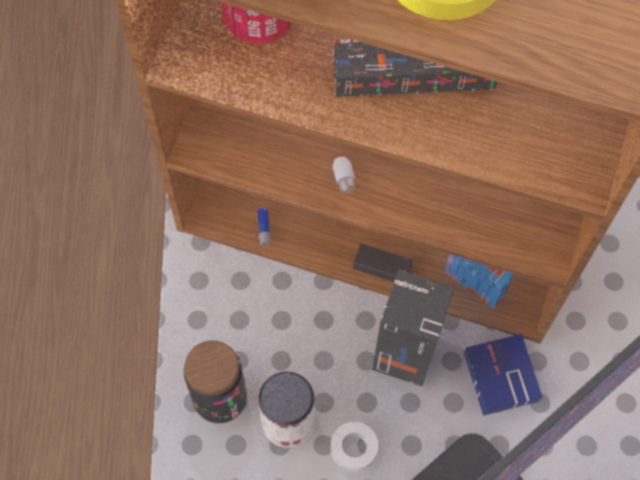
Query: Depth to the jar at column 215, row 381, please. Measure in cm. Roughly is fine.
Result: 138 cm
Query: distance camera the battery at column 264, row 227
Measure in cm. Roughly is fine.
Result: 158 cm
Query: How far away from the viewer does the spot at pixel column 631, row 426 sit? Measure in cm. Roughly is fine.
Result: 150 cm
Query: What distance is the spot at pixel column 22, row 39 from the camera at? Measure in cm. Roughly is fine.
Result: 282 cm
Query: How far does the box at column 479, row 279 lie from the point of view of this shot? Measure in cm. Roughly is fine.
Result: 151 cm
